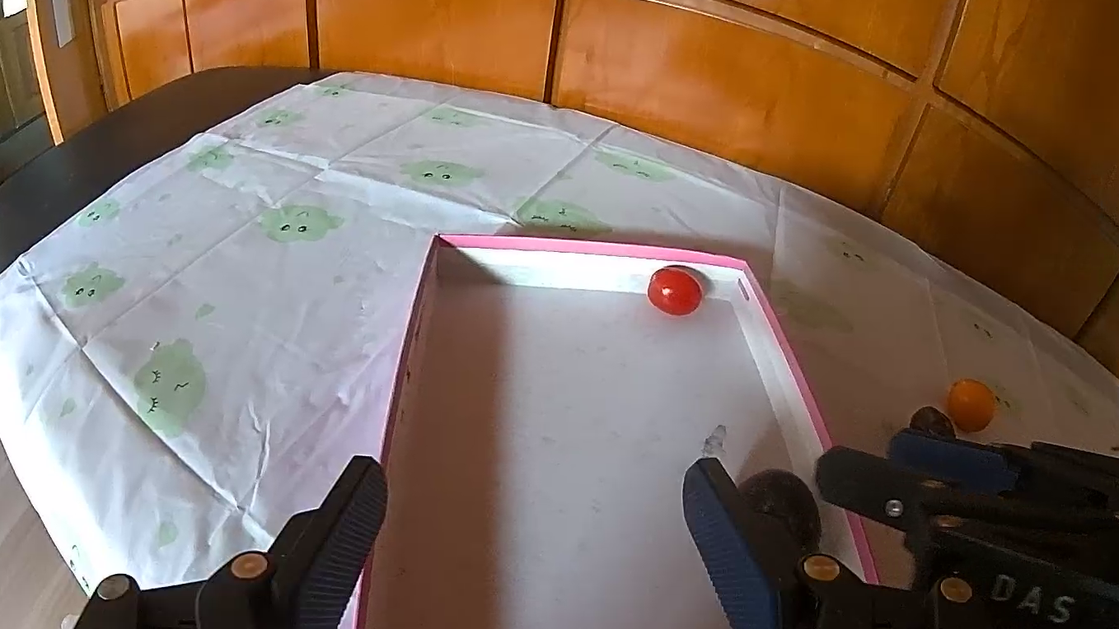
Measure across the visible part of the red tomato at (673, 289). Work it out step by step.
Actual span: about 3.2 cm
Edge pixels: (650, 278), (700, 303)
Apparent span = sqrt((700 - 650)^2 + (303 - 278)^2) = 56 px
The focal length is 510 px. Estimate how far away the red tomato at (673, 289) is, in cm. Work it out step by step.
Depth = focal length * actual span / apparent span = 510 * 3.2 / 56 = 29.1 cm
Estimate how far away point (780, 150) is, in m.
0.45
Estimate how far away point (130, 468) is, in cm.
17.2
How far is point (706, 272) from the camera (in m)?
0.28
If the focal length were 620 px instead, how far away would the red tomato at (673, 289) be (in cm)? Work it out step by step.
Depth = focal length * actual span / apparent span = 620 * 3.2 / 56 = 35.4 cm
